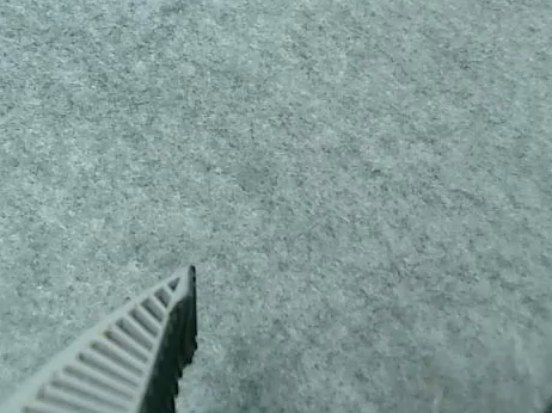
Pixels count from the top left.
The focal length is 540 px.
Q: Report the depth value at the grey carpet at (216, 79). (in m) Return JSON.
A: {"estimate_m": 0.180}
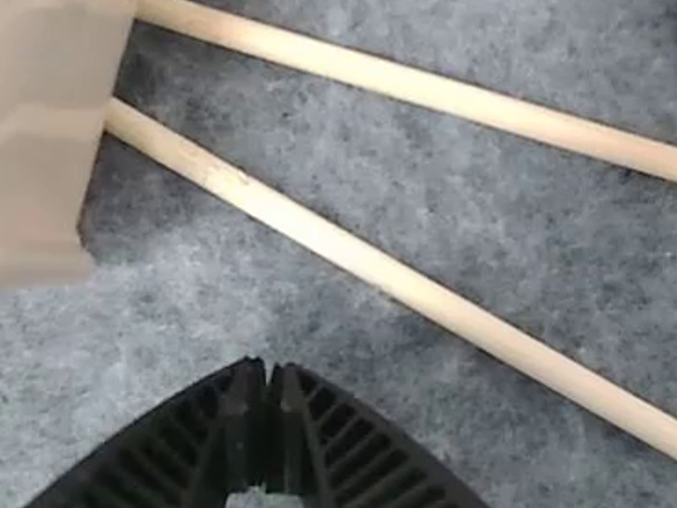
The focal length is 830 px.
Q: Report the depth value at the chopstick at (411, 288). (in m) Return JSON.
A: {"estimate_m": 0.135}
